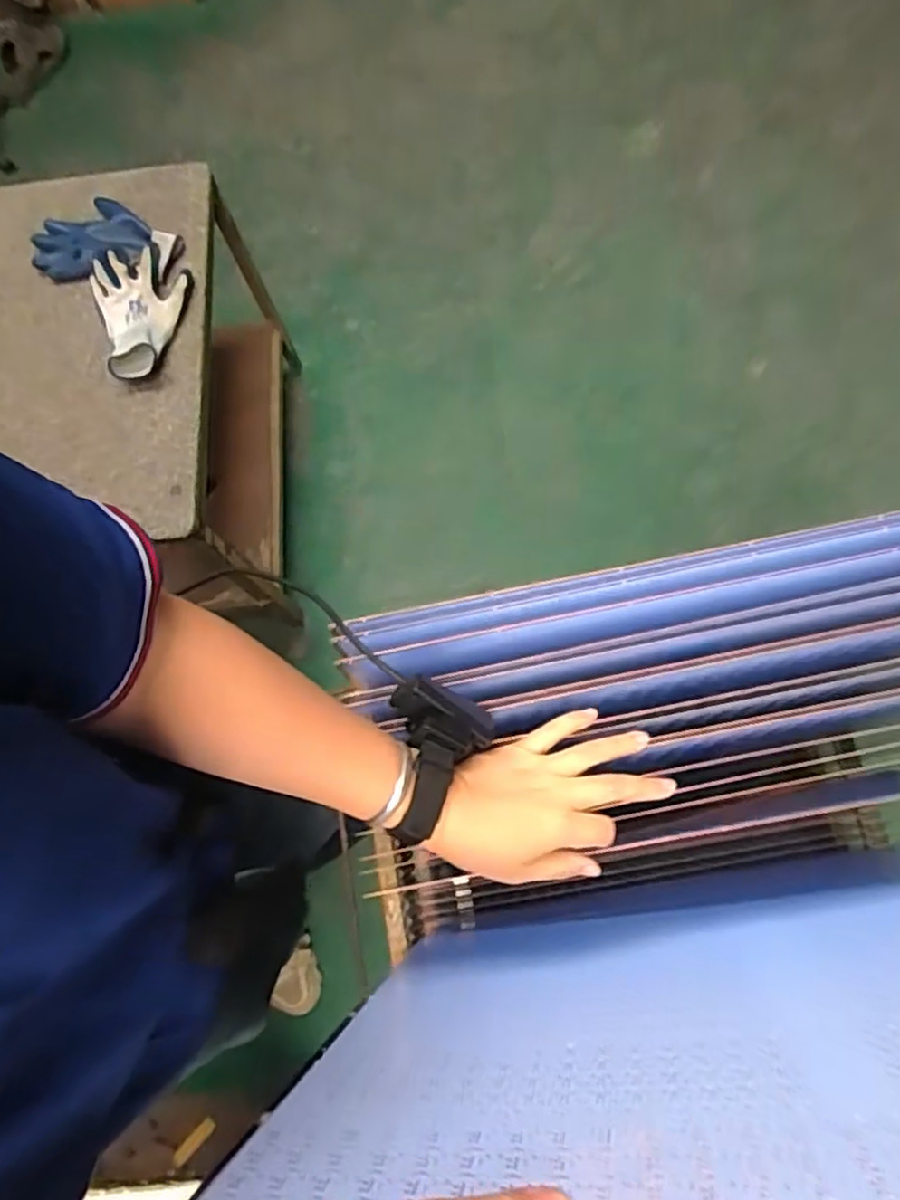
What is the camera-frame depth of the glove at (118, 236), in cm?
99.3
